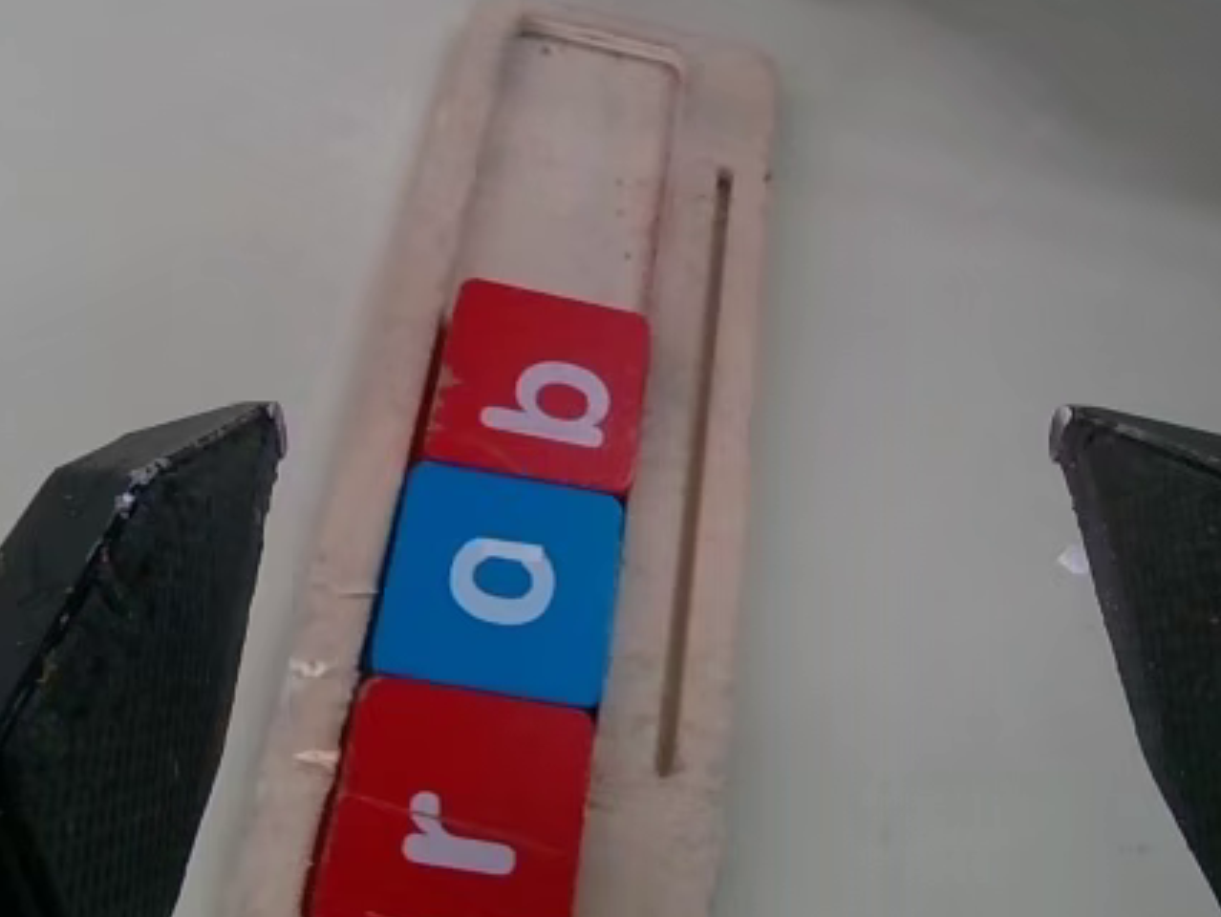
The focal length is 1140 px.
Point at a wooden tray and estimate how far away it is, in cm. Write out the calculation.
Location: (717, 531)
Edge pixels: (326, 491), (739, 574)
Span in pixels = sqrt((739 - 326)^2 + (574 - 491)^2) = 421 px
Actual span: about 5.8 cm
Depth = focal length * actual span / span in pixels = 1140 * 5.8 / 421 = 15.7 cm
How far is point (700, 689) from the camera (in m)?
0.149
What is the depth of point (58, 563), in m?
0.068
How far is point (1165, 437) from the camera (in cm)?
8.4
